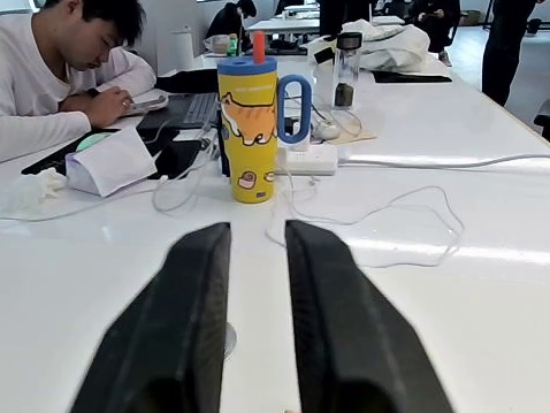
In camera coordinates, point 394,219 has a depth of 52 cm.
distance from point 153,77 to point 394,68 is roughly 87 cm
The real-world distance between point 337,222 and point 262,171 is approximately 13 cm.
